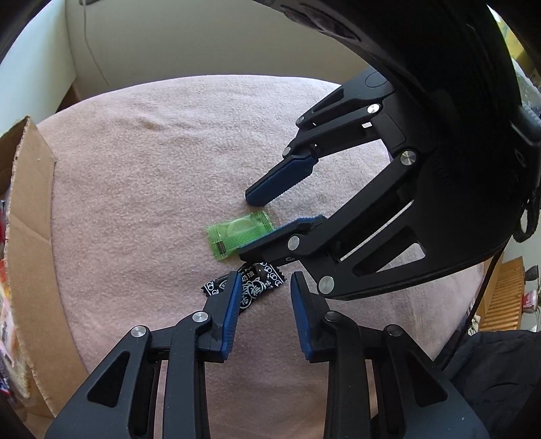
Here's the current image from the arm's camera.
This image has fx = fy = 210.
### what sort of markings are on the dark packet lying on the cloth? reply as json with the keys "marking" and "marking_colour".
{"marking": "swirly pattern", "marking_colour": "white"}

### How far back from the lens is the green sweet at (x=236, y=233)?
The z-distance from the camera to the green sweet at (x=236, y=233) is 5.5 inches.

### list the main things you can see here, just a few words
gripper fingers, two small packets, cloth, cardboard box

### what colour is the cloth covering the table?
the cloth is a pale pink.

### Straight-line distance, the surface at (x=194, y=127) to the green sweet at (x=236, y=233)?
The segment joining the surface at (x=194, y=127) and the green sweet at (x=236, y=233) has a length of 4.2 inches.

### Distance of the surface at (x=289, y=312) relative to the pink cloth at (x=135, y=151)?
The estimated distance from the surface at (x=289, y=312) to the pink cloth at (x=135, y=151) is 7.0 inches.

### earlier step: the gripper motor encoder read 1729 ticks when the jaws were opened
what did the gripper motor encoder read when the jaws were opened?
it read 1729 ticks.

